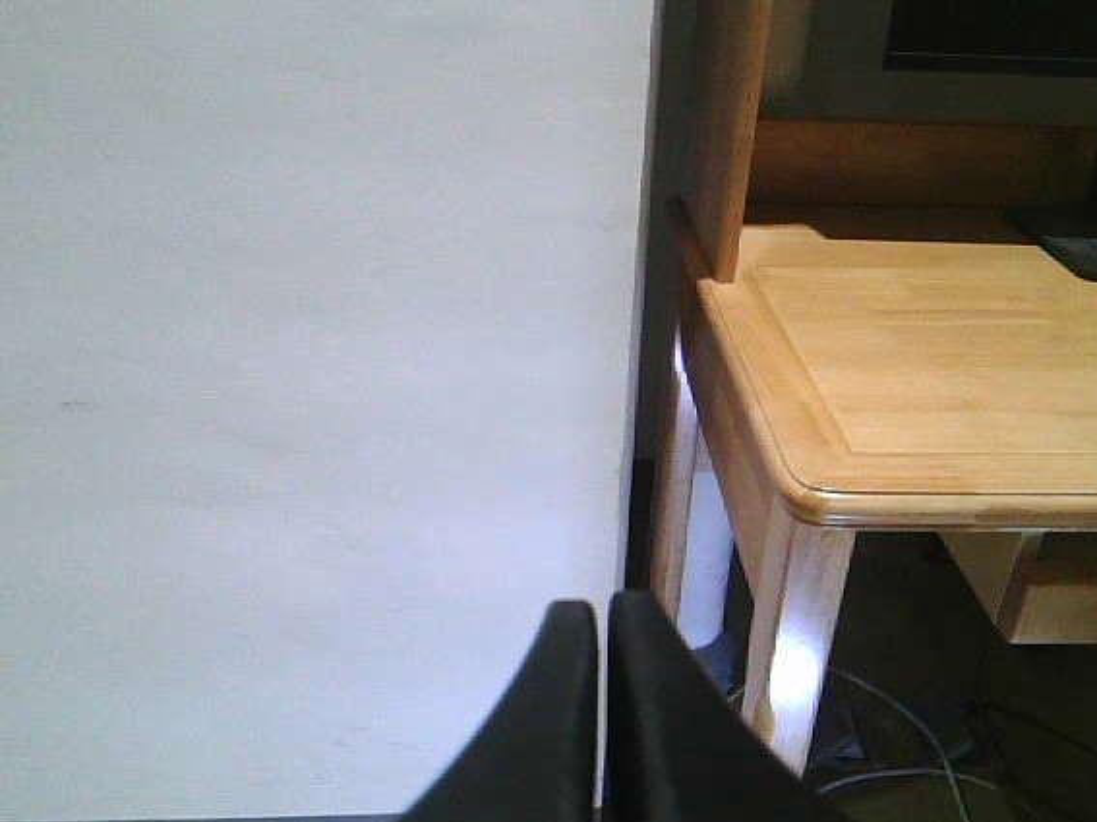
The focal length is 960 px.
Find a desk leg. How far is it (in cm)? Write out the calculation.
Location: (805, 559)
Edges: (751, 631), (828, 648)
Apparent span = sqrt((828 - 751)^2 + (648 - 631)^2) = 79 px
Physical span: about 4.9 cm
Distance = focal length * physical span / apparent span = 960 * 4.9 / 79 = 59.5 cm
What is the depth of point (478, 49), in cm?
65.6
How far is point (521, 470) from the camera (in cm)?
82.3
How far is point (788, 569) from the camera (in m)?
0.556
